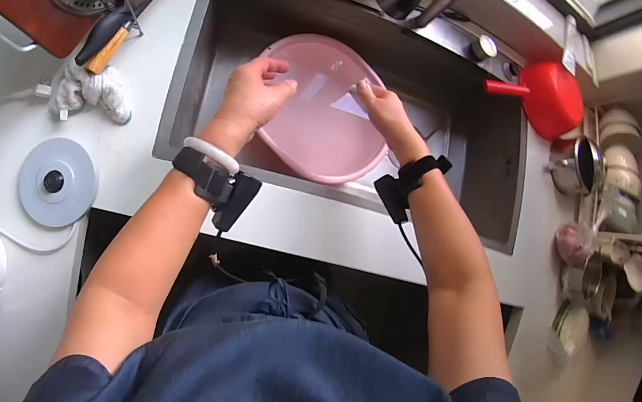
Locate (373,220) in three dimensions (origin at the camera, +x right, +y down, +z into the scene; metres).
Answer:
(0.088, 0.030, 0.585)

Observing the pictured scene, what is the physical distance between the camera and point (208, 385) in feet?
0.65

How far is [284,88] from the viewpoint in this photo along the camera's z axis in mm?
396

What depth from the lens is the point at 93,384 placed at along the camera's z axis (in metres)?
0.17

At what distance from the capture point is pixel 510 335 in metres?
0.74

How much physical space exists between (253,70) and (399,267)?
398 millimetres

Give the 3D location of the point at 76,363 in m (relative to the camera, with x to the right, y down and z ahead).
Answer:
(-0.164, 0.113, 0.183)

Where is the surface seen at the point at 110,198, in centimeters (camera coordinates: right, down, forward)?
(-32.4, -0.8, 48.0)

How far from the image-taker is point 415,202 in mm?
447

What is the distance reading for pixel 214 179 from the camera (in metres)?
0.33

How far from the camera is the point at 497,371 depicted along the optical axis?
0.870 feet

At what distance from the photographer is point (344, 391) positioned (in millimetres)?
228

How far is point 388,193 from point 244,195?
20.7cm

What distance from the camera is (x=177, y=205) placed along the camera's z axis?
0.32 metres
